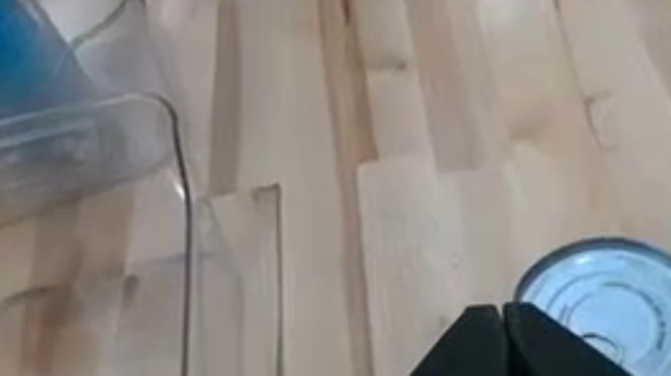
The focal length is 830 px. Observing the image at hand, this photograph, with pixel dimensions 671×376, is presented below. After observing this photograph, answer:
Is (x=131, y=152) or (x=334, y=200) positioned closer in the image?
(x=334, y=200)

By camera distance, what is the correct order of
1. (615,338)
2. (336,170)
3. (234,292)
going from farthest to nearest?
1. (336,170)
2. (234,292)
3. (615,338)

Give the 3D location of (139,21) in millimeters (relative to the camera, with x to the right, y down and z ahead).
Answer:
(-138, -119, 609)

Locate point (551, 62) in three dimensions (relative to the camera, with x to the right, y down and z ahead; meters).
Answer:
(0.128, -0.074, 0.479)

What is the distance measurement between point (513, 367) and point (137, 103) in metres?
0.33

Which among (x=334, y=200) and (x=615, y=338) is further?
(x=334, y=200)

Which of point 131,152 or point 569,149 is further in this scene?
point 131,152

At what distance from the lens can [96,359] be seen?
0.43 meters

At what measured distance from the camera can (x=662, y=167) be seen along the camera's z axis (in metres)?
0.41

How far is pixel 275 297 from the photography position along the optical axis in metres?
0.42

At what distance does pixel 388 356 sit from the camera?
0.39 meters

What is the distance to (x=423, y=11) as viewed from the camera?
1.765 ft

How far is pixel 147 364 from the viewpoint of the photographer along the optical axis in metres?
0.42

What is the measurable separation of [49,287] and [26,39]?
5.24 inches

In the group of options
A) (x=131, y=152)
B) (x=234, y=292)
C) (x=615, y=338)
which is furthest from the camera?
(x=131, y=152)

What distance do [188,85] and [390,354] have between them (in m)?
0.25

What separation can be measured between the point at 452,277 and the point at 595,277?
0.08 metres

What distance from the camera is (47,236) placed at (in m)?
0.49

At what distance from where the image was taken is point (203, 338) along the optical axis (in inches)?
16.52

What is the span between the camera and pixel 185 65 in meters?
0.56

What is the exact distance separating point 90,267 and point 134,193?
0.05 m

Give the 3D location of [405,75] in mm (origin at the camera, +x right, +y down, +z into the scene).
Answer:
(44, -69, 505)
